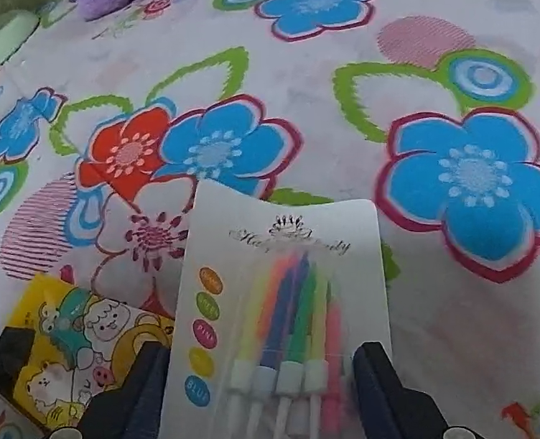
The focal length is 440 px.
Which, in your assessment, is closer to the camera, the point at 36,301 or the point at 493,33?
the point at 36,301

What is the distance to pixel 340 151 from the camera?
181 mm

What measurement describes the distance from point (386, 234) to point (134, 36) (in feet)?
0.85

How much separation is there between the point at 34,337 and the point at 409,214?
0.14 metres

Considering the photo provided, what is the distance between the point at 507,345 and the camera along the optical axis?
118 millimetres

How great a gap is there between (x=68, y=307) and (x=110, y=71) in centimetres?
20.1

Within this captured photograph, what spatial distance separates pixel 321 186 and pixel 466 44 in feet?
0.40

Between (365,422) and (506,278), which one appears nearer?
(365,422)

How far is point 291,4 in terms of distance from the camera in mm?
274

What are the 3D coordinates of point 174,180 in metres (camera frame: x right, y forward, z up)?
(-0.043, 0.196, 0.018)

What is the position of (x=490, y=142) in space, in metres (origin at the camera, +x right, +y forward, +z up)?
(0.091, 0.165, 0.033)

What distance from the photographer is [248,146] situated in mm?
197

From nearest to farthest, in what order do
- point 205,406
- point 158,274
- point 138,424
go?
1. point 138,424
2. point 205,406
3. point 158,274

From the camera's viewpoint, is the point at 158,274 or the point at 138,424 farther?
the point at 158,274

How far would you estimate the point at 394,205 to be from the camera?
0.16 meters

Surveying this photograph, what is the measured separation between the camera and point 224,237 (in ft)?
0.49

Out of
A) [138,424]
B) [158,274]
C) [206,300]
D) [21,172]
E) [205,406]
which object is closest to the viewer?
[138,424]

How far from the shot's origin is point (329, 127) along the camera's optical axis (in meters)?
0.19

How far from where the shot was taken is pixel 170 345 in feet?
0.40

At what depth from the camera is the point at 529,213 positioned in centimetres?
14.2

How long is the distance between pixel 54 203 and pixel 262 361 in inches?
5.90

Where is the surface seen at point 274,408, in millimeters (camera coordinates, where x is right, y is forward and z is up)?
(1, 111, -51)

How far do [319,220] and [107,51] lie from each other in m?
0.24
